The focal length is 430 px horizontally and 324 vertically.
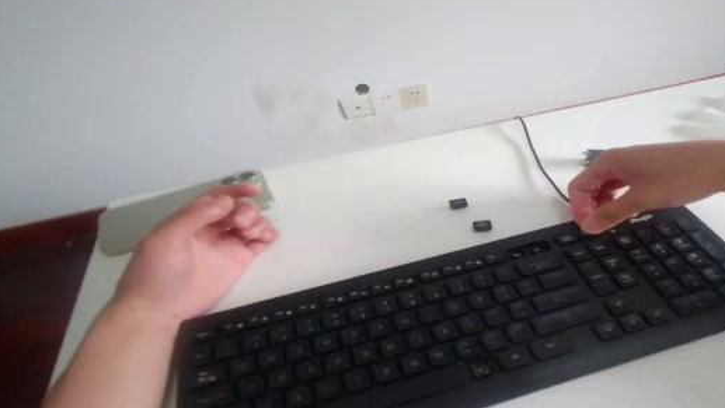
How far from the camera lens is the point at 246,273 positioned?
405 mm

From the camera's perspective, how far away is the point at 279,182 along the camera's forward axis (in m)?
0.505

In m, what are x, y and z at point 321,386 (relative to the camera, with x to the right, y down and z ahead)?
(-0.025, 0.158, 0.292)

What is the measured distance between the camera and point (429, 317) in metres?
0.307

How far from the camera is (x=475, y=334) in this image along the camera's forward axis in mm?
287

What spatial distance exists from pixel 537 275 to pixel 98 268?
0.391 m

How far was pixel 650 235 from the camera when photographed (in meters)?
0.309

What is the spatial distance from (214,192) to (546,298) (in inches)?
10.81

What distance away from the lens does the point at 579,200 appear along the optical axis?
1.105ft

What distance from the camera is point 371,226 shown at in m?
0.416

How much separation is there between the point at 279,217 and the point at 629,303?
1.098 feet

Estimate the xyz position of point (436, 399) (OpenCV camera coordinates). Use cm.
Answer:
(4.7, 16.5, 26.8)

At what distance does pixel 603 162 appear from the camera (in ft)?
1.008

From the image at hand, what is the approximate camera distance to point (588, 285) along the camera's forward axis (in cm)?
29.0

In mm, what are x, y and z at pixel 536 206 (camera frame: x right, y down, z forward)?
(163, 3, 383)
